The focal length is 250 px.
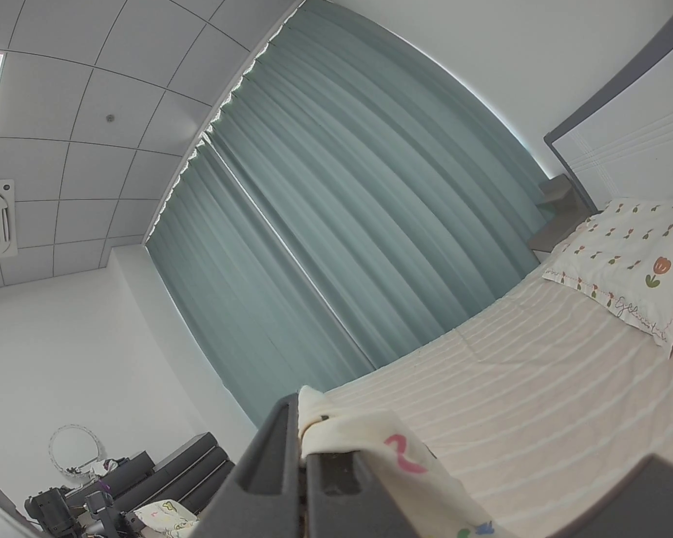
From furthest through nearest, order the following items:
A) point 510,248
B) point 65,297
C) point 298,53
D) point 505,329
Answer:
point 65,297 > point 298,53 > point 510,248 > point 505,329

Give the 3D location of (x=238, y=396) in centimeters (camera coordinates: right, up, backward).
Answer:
(-103.0, -139.7, -241.9)

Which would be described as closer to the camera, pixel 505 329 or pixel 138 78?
pixel 505 329

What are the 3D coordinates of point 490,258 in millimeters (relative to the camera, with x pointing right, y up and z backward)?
(929, 60, -1428)

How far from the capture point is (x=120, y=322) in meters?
2.216

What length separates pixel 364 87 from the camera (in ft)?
4.879

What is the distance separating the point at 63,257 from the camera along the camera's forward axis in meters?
1.733

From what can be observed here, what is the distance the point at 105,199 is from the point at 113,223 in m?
0.415

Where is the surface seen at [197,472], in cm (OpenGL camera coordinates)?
(-119.6, -190.0, -169.3)

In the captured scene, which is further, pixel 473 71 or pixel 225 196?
pixel 225 196

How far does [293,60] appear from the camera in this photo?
1608 mm

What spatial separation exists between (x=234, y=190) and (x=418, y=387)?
198.1 cm

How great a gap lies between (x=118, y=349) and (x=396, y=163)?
10.472 feet

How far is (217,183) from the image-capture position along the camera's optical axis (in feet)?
6.786

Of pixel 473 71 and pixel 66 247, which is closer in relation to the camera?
pixel 473 71

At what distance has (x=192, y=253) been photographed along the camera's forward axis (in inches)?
92.05

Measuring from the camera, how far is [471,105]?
1304 millimetres

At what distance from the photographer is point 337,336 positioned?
1.857m

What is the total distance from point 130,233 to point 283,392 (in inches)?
99.09

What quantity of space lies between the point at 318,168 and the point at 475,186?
3.391 feet

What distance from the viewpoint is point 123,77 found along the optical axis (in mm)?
1073

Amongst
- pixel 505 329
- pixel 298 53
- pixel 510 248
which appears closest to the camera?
pixel 505 329

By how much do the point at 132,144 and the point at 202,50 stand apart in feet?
3.196
